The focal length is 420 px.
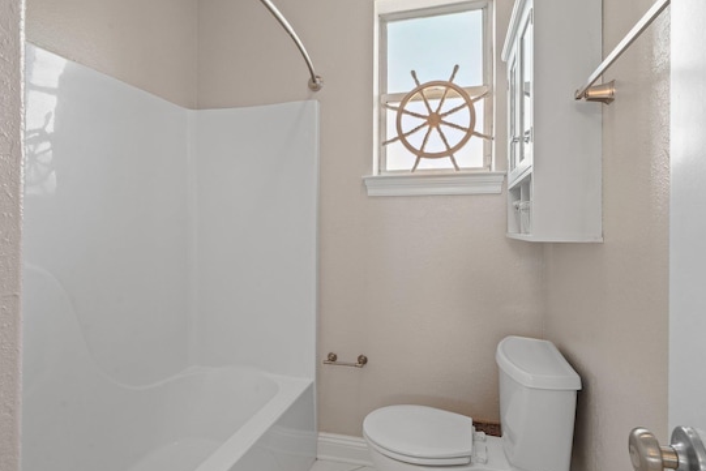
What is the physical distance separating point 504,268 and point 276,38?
1.64 metres

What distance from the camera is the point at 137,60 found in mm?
1930

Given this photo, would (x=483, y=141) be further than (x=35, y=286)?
Yes

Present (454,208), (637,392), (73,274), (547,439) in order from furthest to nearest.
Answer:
(454,208), (73,274), (547,439), (637,392)

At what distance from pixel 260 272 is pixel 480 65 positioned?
1.52m

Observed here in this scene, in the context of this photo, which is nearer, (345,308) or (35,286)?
(35,286)

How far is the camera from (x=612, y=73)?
109cm

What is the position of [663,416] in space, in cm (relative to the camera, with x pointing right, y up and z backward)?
(60, -35, -82)

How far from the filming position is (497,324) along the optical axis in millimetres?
1929

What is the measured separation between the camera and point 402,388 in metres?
2.03

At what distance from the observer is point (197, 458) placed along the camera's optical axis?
6.31ft

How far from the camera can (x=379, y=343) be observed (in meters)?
2.06

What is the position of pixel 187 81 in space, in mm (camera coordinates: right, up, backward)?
(-906, 842, -2268)

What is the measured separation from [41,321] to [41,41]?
0.98 m

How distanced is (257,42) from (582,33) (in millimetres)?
1615

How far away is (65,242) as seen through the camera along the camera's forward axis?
1530 mm

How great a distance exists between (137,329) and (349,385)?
1.03 metres

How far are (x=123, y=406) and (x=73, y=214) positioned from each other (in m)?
0.84

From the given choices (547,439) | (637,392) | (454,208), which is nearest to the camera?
(637,392)

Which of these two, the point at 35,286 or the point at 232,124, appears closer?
the point at 35,286

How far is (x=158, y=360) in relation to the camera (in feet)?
6.59

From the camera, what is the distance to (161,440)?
76.4 inches

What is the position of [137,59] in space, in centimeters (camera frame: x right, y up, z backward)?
(-100, 82, -193)
